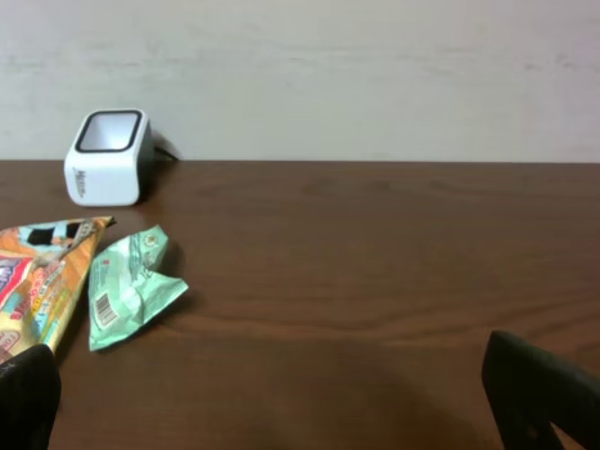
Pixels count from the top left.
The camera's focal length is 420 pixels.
Straight-line range from the fingertips to the green packet: 238 millimetres.
Straight-line range from the fingertips to the barcode: 248 millimetres.
